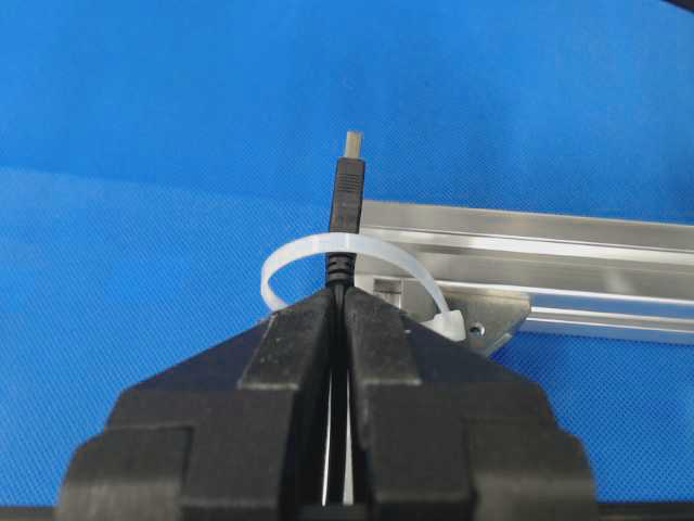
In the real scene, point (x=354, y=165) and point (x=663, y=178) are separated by 6.0 inches, point to point.
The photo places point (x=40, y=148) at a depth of 10.3 inches.
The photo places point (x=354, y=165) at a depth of 6.4 inches.
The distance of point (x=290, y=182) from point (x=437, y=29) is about 4.0 inches.
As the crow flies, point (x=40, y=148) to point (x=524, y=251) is 7.0 inches.
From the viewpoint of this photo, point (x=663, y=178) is 10.3 inches away.
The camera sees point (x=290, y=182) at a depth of 10.1 inches.
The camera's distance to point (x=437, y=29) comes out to 11.7 inches.
